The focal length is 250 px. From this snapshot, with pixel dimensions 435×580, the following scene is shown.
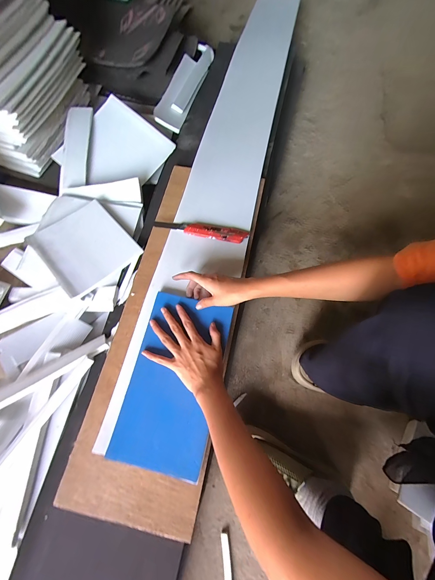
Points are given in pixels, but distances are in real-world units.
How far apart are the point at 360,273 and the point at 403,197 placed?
1.860 feet

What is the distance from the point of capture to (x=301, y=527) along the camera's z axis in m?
0.217

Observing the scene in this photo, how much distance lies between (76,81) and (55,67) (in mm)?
86

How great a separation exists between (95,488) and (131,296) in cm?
32.7

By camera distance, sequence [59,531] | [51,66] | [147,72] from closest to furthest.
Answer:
[59,531], [51,66], [147,72]

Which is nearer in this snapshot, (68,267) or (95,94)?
(68,267)

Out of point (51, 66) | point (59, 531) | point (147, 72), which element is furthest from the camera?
point (147, 72)

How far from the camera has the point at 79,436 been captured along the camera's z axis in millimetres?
427

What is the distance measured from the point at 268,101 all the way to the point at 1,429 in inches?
39.43

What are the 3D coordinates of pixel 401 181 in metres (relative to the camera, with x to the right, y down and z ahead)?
(0.539, -0.317, 0.723)

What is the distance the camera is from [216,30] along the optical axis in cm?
101.1

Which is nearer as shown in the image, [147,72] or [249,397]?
[249,397]

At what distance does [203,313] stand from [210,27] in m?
1.266

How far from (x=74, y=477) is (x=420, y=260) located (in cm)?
59.1

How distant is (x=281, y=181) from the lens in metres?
0.679

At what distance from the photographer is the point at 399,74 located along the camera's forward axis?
34.44 inches

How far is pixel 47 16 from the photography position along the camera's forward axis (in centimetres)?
55.0

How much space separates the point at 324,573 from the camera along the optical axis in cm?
18.5

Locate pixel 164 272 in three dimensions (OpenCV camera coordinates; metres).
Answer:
(-0.109, -0.036, 0.504)

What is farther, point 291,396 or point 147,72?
point 147,72

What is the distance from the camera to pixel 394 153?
0.715 m

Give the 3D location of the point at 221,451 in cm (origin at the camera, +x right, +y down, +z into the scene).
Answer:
(0.5, 19.1, 29.2)

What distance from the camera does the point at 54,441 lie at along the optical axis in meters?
0.434
